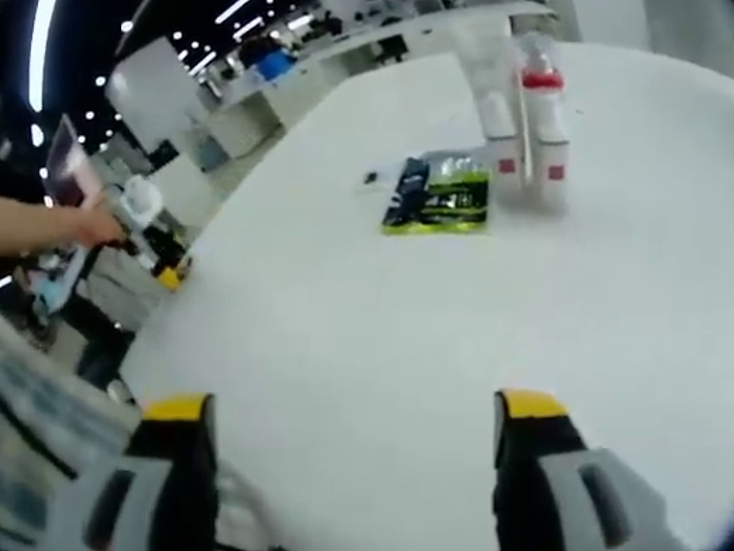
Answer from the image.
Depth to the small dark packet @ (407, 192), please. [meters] Maybe 0.343 meters.
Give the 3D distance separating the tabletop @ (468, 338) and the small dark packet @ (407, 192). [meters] Looks like 0.200 meters.
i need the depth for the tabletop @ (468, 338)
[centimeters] The tabletop @ (468, 338) sits about 21.1 centimeters away.
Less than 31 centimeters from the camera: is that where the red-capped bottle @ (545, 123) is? yes
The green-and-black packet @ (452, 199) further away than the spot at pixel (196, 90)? no
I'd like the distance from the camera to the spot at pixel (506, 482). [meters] Roughly 0.064 meters.
